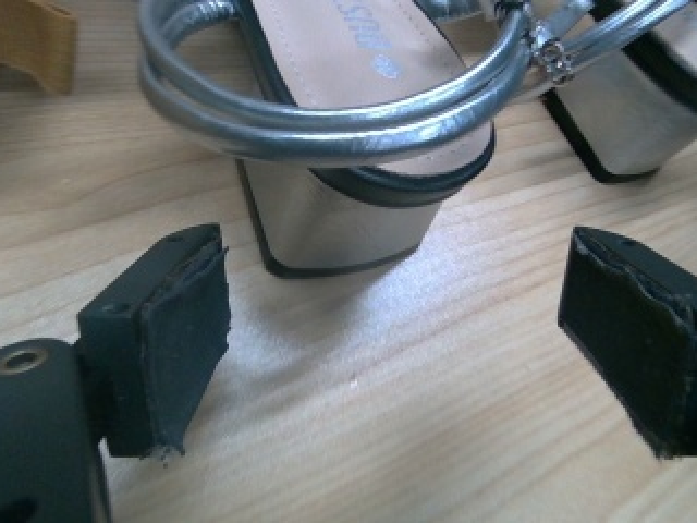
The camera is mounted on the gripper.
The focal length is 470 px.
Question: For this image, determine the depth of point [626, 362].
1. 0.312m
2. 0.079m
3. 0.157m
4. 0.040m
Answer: 2

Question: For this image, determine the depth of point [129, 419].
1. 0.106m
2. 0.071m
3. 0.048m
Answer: 2

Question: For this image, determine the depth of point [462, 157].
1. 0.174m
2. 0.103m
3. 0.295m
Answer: 2

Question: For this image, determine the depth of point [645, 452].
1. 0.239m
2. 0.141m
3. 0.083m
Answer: 2

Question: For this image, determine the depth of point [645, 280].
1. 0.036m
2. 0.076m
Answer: 2

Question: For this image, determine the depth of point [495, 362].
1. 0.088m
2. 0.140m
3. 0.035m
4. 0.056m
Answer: 2

